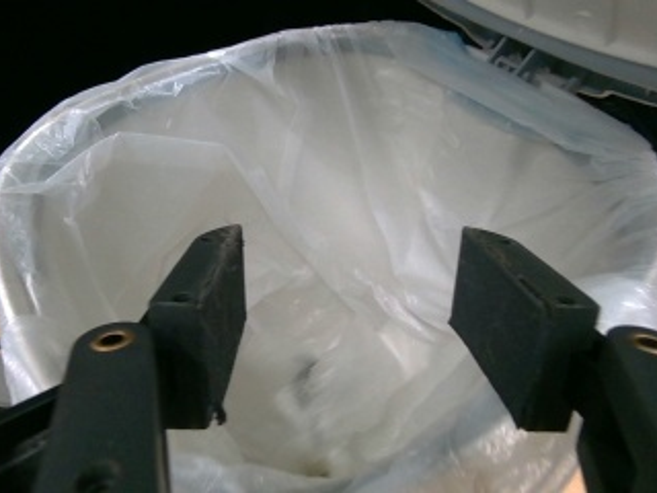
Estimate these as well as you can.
(1) Is it the case that the surface at (120, 282) is closer to the camera than the surface at (411, 261)? Reply YES or NO.
Solution: YES
(2) What's the z-distance of the surface at (261, 413) from the camera? Reply in plain English.
Solution: The surface at (261, 413) appears at a camera distance of 29.2 centimeters.
(3) In the actual world, the surface at (300, 387) is how far from the surface at (247, 136)? Reply in plain English.
Solution: The segment joining the surface at (300, 387) and the surface at (247, 136) has a length of 17.0 centimeters.
(4) What's the depth to the surface at (118, 298)? Reply in plain English.
Solution: The surface at (118, 298) has a depth from the camera of 19.8 centimeters.
(5) How much farther from the viewer is the surface at (300, 387) than the surface at (247, 136)? Reply in plain English.
Solution: The additional distance from the camera to the surface at (300, 387), beyond the surface at (247, 136), is 7.6 centimeters.
